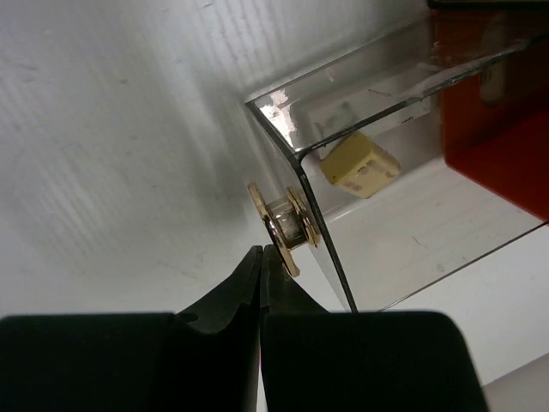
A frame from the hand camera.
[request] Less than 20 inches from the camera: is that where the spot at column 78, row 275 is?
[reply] Yes
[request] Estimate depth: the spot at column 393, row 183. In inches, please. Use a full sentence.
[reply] The picture puts the spot at column 393, row 183 at a depth of 7.5 inches.
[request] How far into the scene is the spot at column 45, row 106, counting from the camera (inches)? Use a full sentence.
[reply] The estimated depth of the spot at column 45, row 106 from the camera is 4.8 inches.
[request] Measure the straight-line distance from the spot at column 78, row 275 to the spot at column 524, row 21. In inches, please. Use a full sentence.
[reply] The 3D distance between the spot at column 78, row 275 and the spot at column 524, row 21 comes to 8.0 inches.
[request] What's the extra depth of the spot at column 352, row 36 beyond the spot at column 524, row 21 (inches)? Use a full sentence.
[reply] Behind the spot at column 524, row 21, at a greater camera distance, sits the spot at column 352, row 36, by 1.3 inches.
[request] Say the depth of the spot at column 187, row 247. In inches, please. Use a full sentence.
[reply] By my estimate, the spot at column 187, row 247 is 6.7 inches from the camera.
